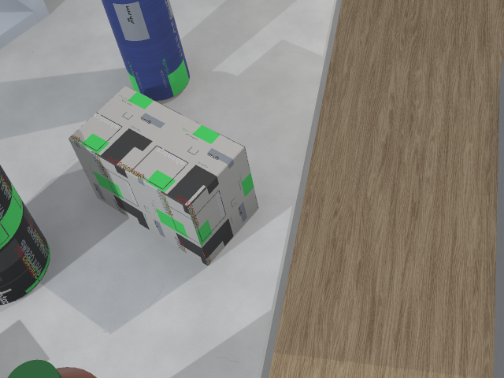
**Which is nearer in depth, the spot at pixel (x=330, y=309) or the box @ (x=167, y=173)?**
the box @ (x=167, y=173)

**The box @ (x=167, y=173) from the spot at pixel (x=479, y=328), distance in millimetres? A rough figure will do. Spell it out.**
one thousand one hundred four millimetres

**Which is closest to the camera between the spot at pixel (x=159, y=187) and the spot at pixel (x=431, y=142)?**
the spot at pixel (x=159, y=187)

